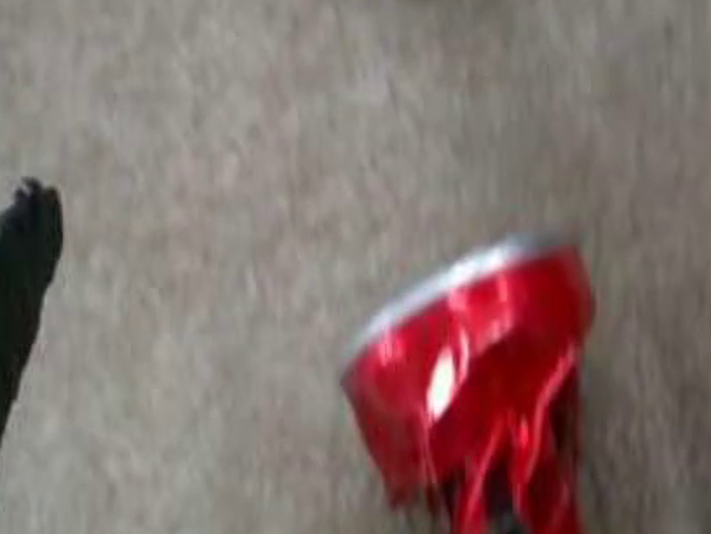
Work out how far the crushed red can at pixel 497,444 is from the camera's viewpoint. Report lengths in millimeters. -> around 146 millimeters
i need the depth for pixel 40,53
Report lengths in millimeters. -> around 267 millimeters
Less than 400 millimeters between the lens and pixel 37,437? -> yes
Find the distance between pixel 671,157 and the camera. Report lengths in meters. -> around 0.212 meters
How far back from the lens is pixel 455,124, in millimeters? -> around 228 millimeters
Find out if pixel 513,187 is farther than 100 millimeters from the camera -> yes
